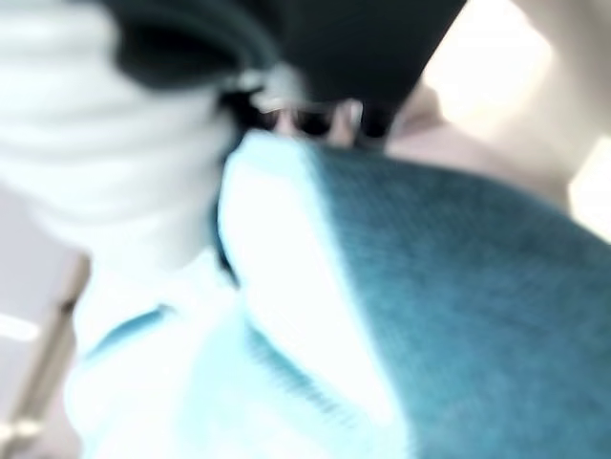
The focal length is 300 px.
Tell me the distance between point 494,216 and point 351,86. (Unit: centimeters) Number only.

5.3

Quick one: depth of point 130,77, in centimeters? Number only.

5.5

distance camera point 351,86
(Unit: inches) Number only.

2.9

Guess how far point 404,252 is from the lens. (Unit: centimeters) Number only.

7.7

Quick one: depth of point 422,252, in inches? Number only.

3.1

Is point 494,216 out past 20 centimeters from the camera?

no

